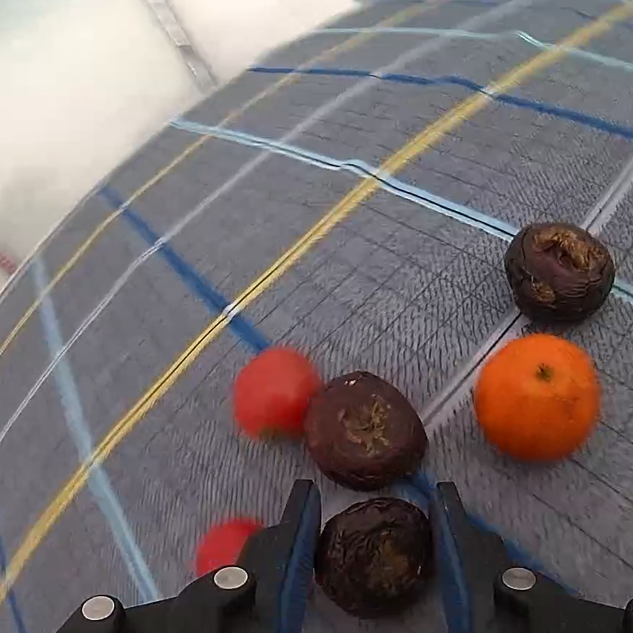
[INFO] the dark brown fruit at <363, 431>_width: 3.3 centimeters
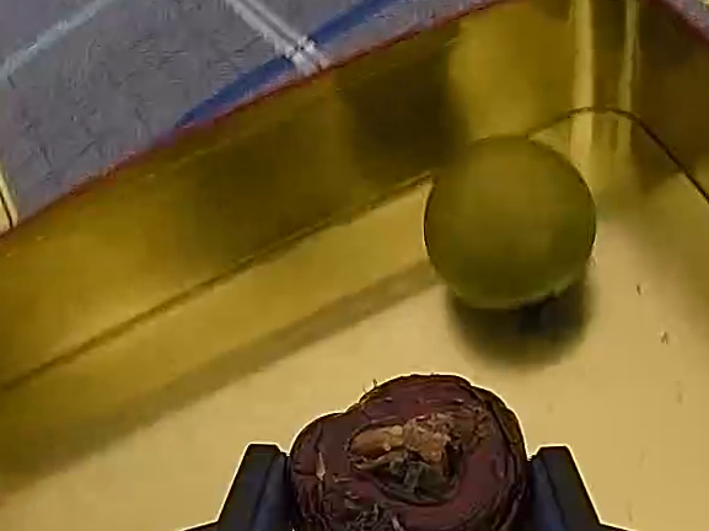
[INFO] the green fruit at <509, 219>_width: 3.5 centimeters
